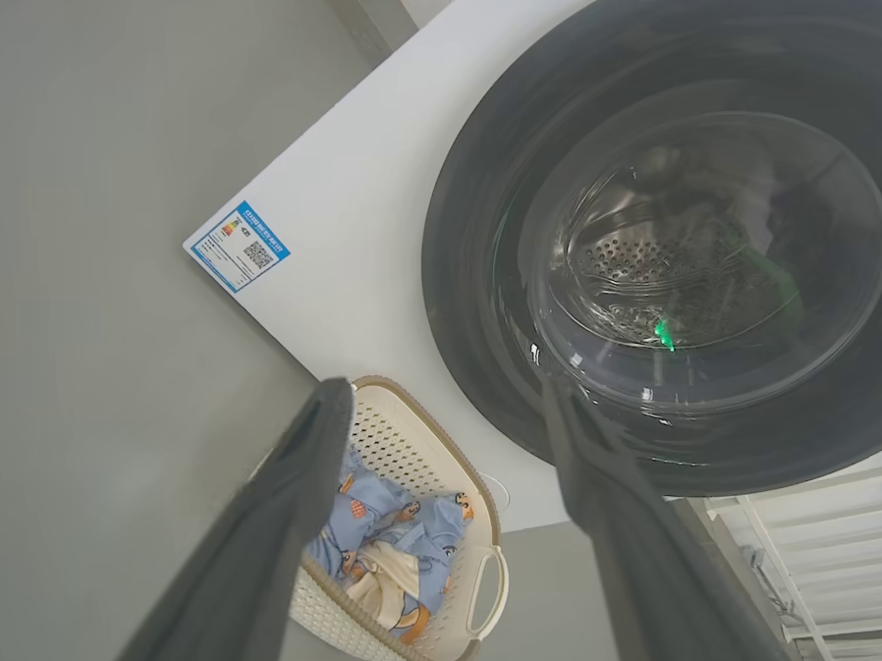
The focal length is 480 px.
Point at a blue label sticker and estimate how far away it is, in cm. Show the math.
Location: (240, 248)
Endpoints: (217, 224), (261, 273)
Apparent size = √((261 - 217)² + (273 - 224)²) = 66 px
True size ≈ 6.6 cm
Distance from the camera = focal length × true size / apparent size = 480 × 6.6 / 66 = 48.0 cm
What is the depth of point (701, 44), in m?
0.311
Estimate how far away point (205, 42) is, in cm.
72.2
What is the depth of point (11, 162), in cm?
43.8
